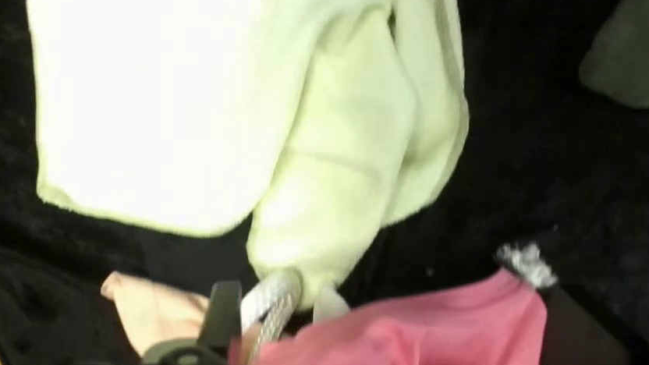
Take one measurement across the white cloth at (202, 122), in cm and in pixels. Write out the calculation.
Actual span ≈ 25.7 cm
Edges: (37, 122), (466, 122)
Span in pixels = 466 − 37 = 429 px
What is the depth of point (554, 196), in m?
0.320
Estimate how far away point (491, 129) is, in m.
0.318
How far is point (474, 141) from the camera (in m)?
0.321
